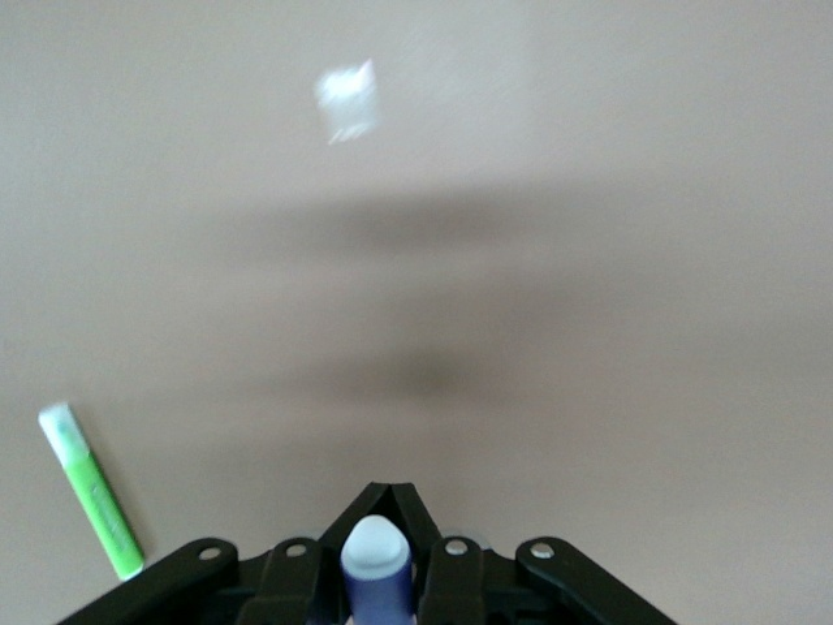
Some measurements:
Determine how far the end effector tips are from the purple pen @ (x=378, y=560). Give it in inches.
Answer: 2.0
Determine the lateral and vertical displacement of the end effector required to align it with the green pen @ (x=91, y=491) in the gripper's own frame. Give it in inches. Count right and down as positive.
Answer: [-7.8, 2.4]
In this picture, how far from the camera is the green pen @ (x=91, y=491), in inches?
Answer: 12.5
